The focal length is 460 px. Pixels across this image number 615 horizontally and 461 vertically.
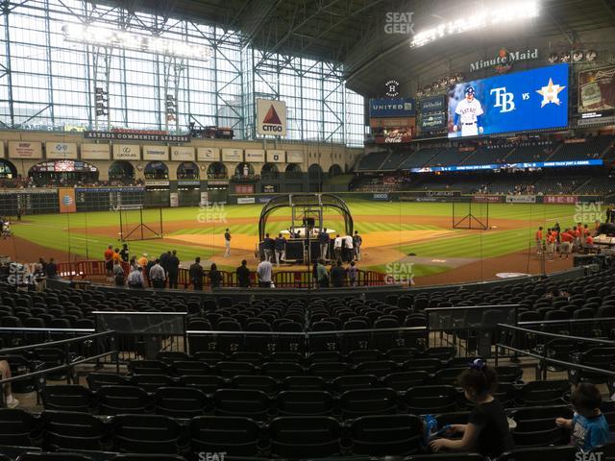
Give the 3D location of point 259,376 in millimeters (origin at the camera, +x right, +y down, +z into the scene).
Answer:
(-711, 2176, 6832)

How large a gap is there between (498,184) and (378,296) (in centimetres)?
6210

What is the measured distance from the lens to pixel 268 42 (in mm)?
78688

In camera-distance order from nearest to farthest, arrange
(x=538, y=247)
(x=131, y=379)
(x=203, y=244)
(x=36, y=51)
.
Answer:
(x=131, y=379) < (x=538, y=247) < (x=203, y=244) < (x=36, y=51)

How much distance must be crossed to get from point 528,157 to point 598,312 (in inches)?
2521

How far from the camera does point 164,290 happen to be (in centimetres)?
1802

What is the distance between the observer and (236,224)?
46094mm

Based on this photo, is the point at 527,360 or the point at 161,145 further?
the point at 161,145

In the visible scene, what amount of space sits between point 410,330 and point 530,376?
2.48 metres

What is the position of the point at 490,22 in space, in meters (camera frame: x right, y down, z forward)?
(20.48, -23.27, 51.12)

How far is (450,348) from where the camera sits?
880 centimetres

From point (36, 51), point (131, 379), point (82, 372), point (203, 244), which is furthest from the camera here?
point (36, 51)

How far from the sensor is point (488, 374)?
13.5 ft

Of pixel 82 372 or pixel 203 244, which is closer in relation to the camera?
pixel 82 372

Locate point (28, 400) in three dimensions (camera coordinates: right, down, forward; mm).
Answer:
(-4911, 3000, 8039)

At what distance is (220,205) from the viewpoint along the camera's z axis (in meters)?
65.8

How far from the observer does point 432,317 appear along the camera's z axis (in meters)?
9.30

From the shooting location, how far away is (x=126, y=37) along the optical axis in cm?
5409

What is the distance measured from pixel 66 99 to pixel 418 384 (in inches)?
2847

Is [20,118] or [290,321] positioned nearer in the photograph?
[290,321]

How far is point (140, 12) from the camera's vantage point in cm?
6794

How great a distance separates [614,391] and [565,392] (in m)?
0.80

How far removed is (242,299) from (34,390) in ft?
29.4
